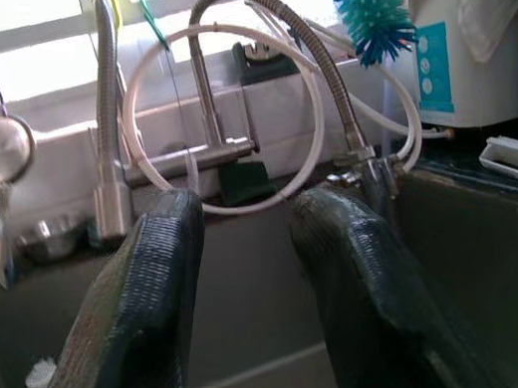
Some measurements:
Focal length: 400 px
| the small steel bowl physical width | 7.0 centimetres |
